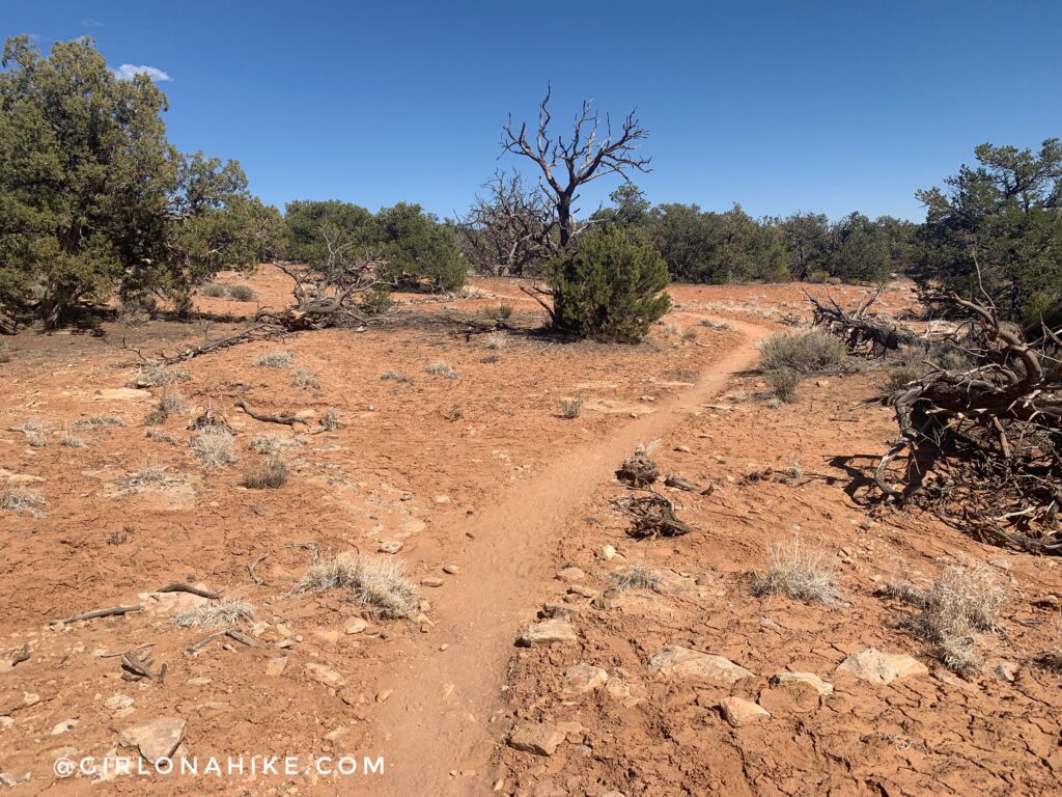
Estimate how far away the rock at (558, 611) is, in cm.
438.7
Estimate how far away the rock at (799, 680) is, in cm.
332.8
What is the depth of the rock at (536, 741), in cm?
312.5
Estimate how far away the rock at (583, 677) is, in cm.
356.6
